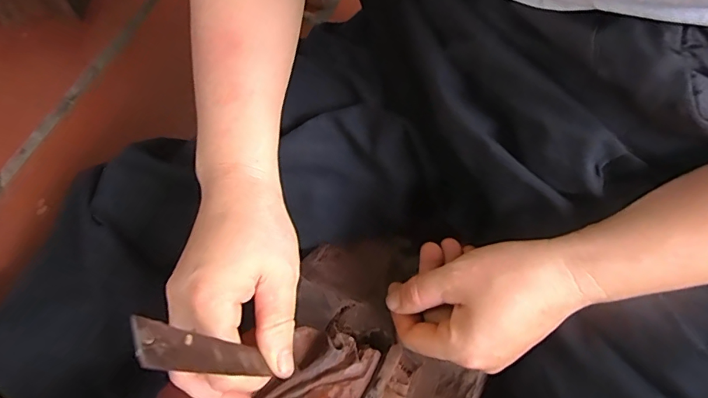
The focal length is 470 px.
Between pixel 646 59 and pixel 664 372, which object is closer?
pixel 646 59

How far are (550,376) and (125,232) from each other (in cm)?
33.1

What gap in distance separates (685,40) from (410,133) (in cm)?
17.5

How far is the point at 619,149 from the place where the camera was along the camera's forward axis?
268 mm

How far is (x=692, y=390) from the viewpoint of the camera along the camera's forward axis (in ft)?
0.860

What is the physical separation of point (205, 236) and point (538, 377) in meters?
0.233

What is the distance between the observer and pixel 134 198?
0.386m

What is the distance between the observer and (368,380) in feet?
1.006

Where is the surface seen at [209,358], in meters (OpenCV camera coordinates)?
(-0.067, 0.075, 0.218)

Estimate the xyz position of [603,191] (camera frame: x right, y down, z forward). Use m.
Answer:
(0.151, -0.004, 0.282)

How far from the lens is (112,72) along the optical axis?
637 millimetres

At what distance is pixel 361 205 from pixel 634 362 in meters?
0.222

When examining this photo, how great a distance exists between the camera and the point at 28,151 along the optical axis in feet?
1.924

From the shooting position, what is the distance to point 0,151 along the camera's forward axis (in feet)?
1.999

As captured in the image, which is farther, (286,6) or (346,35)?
(346,35)

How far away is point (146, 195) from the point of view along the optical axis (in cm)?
38.9

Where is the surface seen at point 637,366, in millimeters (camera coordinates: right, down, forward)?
(170, 100, 280)

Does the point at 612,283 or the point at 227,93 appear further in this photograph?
the point at 227,93

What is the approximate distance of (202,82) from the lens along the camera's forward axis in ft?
0.949

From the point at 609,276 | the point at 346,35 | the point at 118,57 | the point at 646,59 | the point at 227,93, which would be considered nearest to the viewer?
the point at 646,59

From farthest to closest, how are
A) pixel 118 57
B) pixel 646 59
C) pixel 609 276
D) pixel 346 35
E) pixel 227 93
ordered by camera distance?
pixel 118 57 → pixel 346 35 → pixel 227 93 → pixel 609 276 → pixel 646 59

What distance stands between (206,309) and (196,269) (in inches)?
0.87

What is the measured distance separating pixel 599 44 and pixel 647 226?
100 mm
